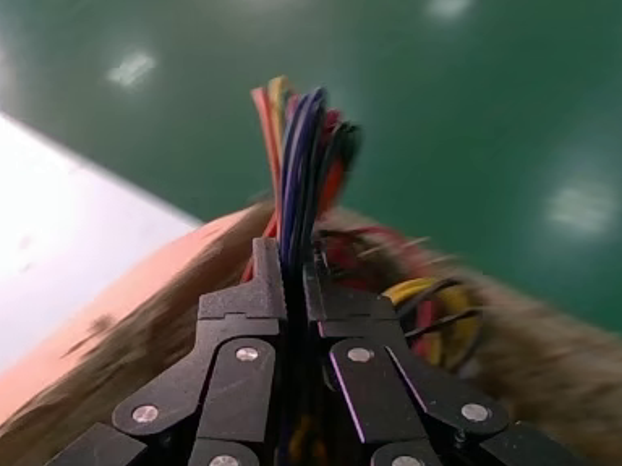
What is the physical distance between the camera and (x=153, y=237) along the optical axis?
62.6 cm

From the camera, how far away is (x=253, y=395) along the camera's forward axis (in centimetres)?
10.5

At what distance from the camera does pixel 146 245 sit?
620 mm

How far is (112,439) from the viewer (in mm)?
93

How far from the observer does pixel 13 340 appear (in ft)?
1.855

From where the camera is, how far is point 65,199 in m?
0.680

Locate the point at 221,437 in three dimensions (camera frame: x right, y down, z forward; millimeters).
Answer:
(-12, 28, 94)

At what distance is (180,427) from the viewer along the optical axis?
99 mm

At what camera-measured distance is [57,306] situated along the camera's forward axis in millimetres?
583

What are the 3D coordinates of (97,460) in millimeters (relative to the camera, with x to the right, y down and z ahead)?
(-28, 30, 89)

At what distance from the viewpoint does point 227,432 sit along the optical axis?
0.096 metres
